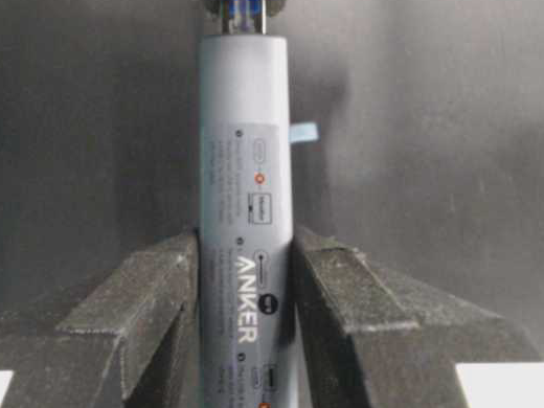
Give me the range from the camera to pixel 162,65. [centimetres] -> 22.4 cm
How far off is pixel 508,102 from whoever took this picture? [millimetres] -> 232 mm
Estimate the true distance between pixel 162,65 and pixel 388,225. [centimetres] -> 9.3 cm
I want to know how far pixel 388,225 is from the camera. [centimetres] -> 22.2 cm
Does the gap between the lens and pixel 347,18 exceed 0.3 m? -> nope
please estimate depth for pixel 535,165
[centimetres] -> 22.7 cm
